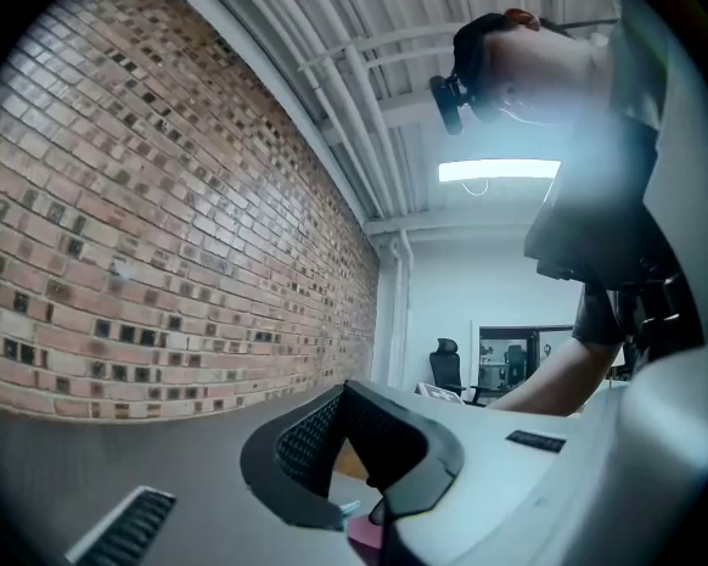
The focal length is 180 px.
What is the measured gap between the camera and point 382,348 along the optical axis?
7.810ft

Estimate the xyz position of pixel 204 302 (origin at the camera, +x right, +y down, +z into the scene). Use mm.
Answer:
(-532, 68, 544)

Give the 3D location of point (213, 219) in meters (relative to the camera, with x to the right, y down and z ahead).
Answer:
(-0.538, -0.247, 0.581)

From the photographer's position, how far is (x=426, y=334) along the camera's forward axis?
7.707ft

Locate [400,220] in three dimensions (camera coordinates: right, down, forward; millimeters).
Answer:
(632, -837, 2374)

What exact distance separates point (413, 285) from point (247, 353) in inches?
91.41

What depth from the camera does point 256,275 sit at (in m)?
0.769

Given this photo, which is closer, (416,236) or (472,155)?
(472,155)

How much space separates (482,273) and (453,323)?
813 millimetres

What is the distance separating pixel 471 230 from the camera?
7.276 ft

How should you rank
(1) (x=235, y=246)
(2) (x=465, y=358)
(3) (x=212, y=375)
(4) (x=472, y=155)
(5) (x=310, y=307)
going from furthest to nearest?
(2) (x=465, y=358)
(4) (x=472, y=155)
(5) (x=310, y=307)
(1) (x=235, y=246)
(3) (x=212, y=375)

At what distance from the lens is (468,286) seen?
7.554 ft

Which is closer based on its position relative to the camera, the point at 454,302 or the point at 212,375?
the point at 212,375

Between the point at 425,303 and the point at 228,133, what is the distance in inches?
103.08

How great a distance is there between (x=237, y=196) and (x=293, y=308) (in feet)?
2.082

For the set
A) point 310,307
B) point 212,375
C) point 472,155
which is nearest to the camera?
point 212,375

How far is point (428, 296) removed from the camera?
2473mm

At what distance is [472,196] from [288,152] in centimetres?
212.7

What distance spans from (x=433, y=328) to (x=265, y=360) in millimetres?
2174

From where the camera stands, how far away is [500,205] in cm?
190.3

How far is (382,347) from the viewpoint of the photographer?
2.386 meters

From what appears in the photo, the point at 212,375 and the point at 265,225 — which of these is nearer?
the point at 212,375

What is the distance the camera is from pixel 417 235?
2.448 meters
